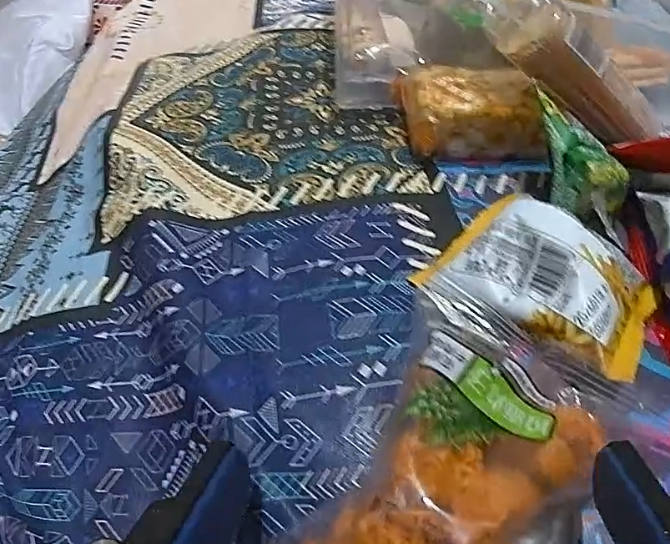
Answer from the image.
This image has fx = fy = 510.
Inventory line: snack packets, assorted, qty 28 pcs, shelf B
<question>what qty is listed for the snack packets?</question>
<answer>The listed quantity is 28 pcs.</answer>
<question>Please verify whether the lens is less than 7 cm from point 548,225. Answer yes or no.</question>
<answer>no</answer>
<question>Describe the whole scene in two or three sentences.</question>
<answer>A patchwork-style cloth with navy, light blue, peach and ornate patterned sections covers most of the view. On the right are a clear bag of orange pieces with a green label, a white and yellow packet with a barcode, a green packet and other wrapped items, with a clear plastic container at the top. Two dark gripper tips are visible along the bottom edge.</answer>
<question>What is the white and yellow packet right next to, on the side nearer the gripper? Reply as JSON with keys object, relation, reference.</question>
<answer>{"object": "white and yellow packet", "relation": "next to", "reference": "clear bag of orange pieces"}</answer>
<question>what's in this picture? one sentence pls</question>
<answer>Several packaged food items lie on a patterned patchwork cloth, with dark gripper tips showing at the bottom edge.</answer>
